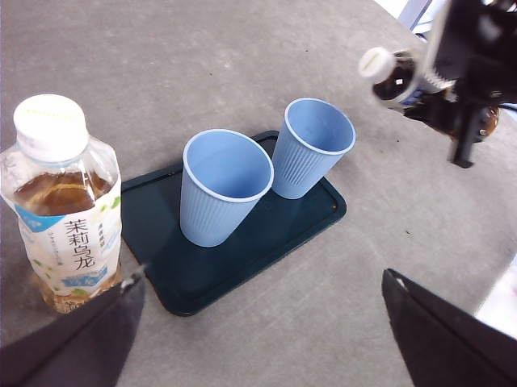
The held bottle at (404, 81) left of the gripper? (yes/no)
No
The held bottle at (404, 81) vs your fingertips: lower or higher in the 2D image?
Higher
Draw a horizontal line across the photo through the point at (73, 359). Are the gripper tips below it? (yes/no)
No
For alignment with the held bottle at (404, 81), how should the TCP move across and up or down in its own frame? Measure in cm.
right 14.3 and up 4.8
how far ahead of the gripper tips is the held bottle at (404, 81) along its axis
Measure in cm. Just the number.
29.2
